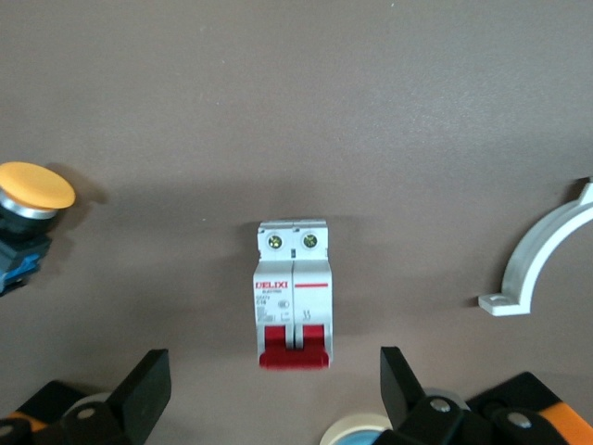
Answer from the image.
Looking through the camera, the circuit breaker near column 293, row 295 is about 16 centimetres away.
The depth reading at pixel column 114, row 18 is 20 centimetres.
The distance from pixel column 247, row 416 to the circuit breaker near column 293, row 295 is 13 centimetres.
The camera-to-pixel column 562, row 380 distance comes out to 24 centimetres.
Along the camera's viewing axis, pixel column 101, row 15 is 20 centimetres out.
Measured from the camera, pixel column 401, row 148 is 21 centimetres away.
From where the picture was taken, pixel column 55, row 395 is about 23 centimetres away.
